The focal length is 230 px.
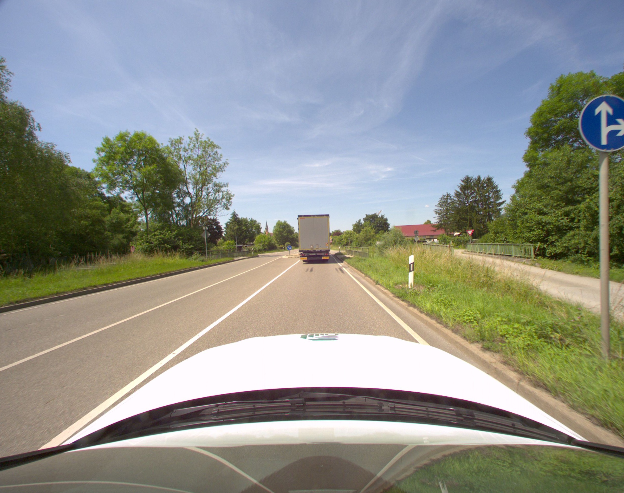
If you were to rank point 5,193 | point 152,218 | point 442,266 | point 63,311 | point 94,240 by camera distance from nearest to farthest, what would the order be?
point 63,311 < point 442,266 < point 5,193 < point 152,218 < point 94,240

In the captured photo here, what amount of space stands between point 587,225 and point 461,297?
1369 centimetres

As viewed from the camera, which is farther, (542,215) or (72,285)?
(542,215)

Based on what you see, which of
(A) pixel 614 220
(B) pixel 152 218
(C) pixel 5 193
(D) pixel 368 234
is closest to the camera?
(A) pixel 614 220

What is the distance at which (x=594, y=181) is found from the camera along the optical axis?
43.4ft

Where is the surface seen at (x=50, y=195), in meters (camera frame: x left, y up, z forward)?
(16.39, 3.02, 14.41)

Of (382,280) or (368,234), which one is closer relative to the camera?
(382,280)

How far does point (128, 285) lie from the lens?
10.1 metres

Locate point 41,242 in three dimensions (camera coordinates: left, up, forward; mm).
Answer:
(21305, 219, 18075)

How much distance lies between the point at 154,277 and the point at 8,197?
380 inches

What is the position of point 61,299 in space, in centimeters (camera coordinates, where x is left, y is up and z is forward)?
(812, -171, 745)

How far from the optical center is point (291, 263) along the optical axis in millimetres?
19137

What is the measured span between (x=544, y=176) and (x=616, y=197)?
678cm

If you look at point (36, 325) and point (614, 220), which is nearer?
point (36, 325)

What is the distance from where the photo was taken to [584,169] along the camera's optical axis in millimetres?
16564

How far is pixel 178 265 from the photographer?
15.5 meters

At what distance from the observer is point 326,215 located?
18.5 m

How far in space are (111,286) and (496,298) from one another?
12.9 meters

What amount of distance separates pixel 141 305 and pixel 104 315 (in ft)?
3.08

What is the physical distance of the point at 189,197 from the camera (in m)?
31.1

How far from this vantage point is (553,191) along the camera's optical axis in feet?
51.1

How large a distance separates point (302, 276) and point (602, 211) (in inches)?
613

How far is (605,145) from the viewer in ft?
8.16
